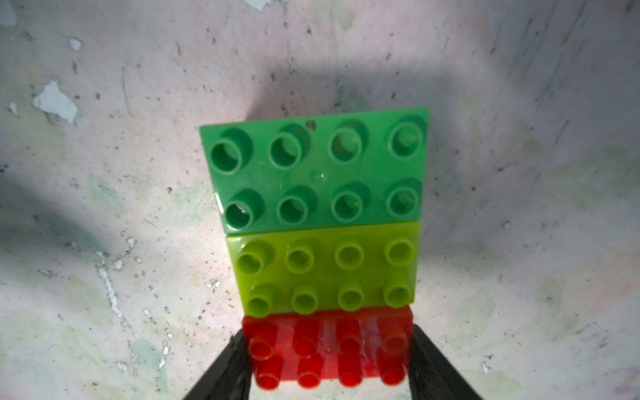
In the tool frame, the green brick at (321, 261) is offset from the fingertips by 0.1 centimetres left, 4.2 centimetres up and 0.7 centimetres back.
